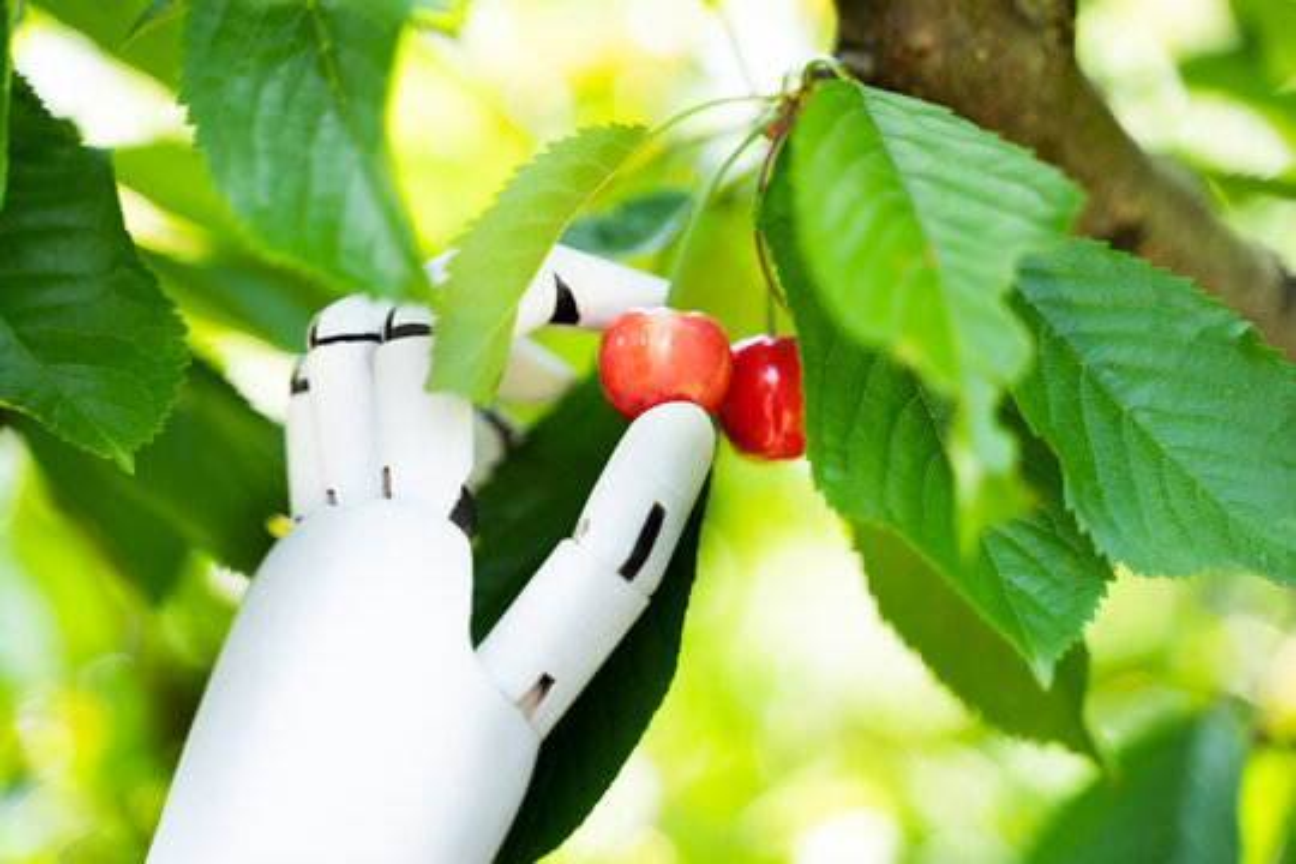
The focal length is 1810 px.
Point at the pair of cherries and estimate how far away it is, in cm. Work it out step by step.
Pixel: (706, 378)
Opposite edges: (603, 339), (800, 411)
Size in pixels = sqrt((800 - 603)^2 + (411 - 339)^2) = 210 px
Real size ≈ 3.8 cm
Distance from the camera = focal length * real size / size in pixels = 1810 * 3.8 / 210 = 32.8 cm
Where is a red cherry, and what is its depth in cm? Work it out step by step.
Pixel: (663, 361)
Opposite edges: (598, 363), (730, 358)
Size in pixels = sqrt((730 - 598)^2 + (363 - 358)^2) = 132 px
Real size ≈ 2.4 cm
Distance from the camera = focal length * real size / size in pixels = 1810 * 2.4 / 132 = 32.9 cm
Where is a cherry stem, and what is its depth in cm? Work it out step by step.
Pixel: (762, 183)
Opposite edges: (771, 334), (807, 68)
Size in pixels = sqrt((807 - 771)^2 + (334 - 68)^2) = 268 px
Real size ≈ 4.8 cm
Distance from the camera = focal length * real size / size in pixels = 1810 * 4.8 / 268 = 32.4 cm
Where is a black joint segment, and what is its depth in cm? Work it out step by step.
Pixel: (644, 543)
Opposite edges: (625, 579), (661, 505)
Size in pixels = sqrt((661 - 625)^2 + (579 - 505)^2) = 82 px
Real size ≈ 1.5 cm
Distance from the camera = focal length * real size / size in pixels = 1810 * 1.5 / 82 = 33.1 cm
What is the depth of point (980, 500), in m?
0.236
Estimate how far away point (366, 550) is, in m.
0.318
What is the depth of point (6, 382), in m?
0.299
